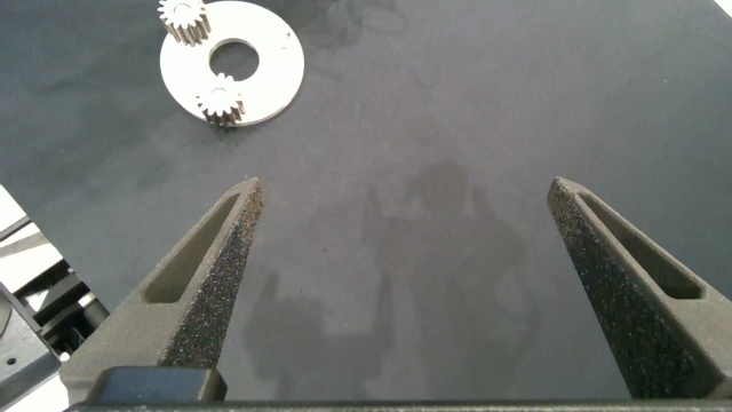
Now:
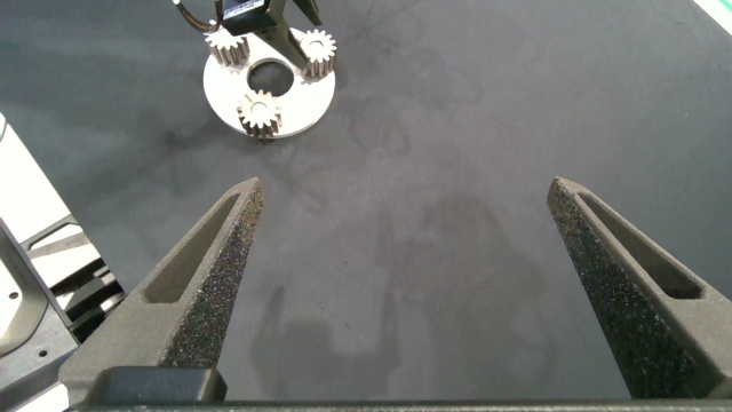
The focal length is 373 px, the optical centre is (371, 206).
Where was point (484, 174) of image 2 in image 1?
[464, 150]
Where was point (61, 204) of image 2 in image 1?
[15, 204]
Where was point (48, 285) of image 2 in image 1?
[11, 290]
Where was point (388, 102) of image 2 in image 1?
[362, 78]
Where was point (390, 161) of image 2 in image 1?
[367, 142]
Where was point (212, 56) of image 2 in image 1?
[169, 35]
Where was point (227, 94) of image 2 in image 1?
[187, 78]
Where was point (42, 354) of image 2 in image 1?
[11, 362]
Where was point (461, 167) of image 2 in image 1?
[440, 144]
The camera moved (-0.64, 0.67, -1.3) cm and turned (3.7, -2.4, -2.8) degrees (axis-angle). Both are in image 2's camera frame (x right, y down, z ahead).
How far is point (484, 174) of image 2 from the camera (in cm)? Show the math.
Match in image 1: (464, 150)
Lens distortion: small
Without the rotation = (464, 150) rotated by (-3.7, 2.4, 2.8) degrees = (482, 179)
Shift in y = 179 - 174 = 5 px, too small to triangulate
Depth ~ 40.9 cm
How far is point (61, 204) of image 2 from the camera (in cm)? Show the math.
Match in image 1: (15, 204)
Lens distortion: small
Without the rotation = (15, 204) rotated by (-3.7, 2.4, 2.8) degrees = (44, 211)
Shift in x = 44 - 61 = -17 px
Pixels from centre = 44 - 371 = -327 px
Depth = (focal length * move right - pixels from centre * move ahead) / shift = (373 * (-0.64) - (-327) * (-1.3)) / (-17) = (-238.72 - 425.1) / (-17) = -663.82 / (-17) = 39.0 cm
